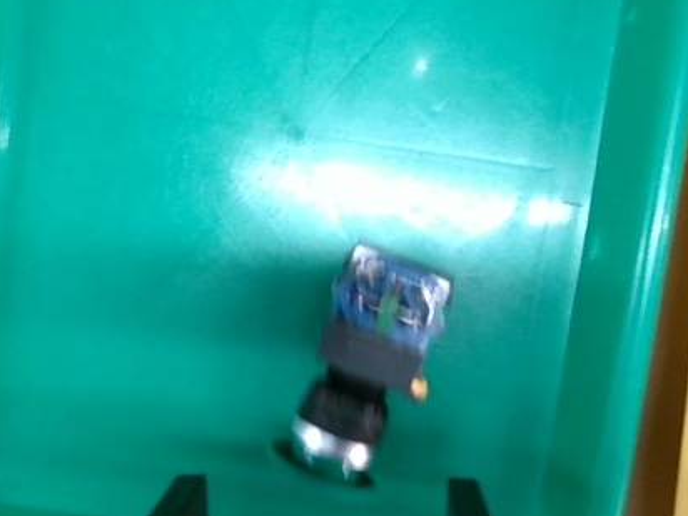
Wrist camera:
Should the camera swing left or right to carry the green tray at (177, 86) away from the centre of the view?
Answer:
right
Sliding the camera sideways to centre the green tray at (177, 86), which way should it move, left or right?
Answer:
left
